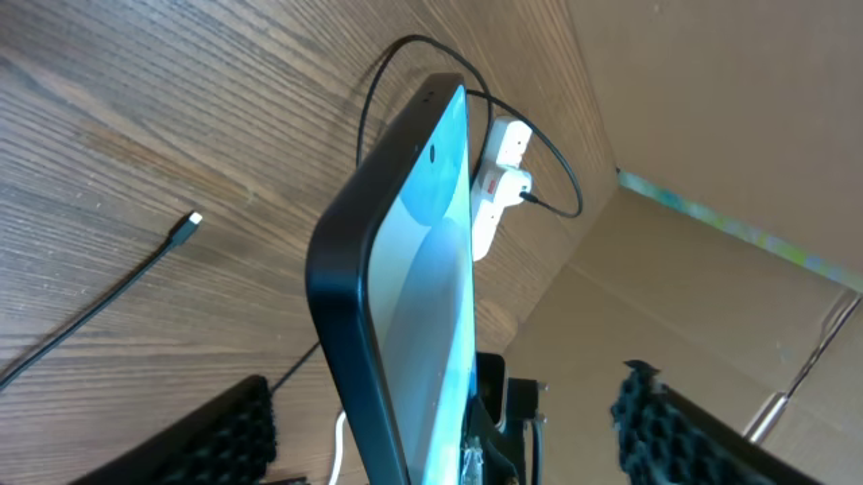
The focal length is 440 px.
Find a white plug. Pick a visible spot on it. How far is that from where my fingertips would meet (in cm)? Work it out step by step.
Where the fingertips would meet: at (428, 398), depth ≈ 9.5 cm
White plug: at (504, 181), depth ≈ 54.3 cm
Ahead = object depth − fingertip depth = 54.3 − 9.5 = 44.8 cm
Right of the fingertips ≈ 9.0 cm
Down from the fingertips ≈ -11.1 cm
Distance = √(ahead² + right² + down²) = √(44.8² + 9.0² + (-11.1)²) = 47.0 cm
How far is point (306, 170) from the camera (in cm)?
40.2
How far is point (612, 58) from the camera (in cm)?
59.5
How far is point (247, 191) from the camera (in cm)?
37.2
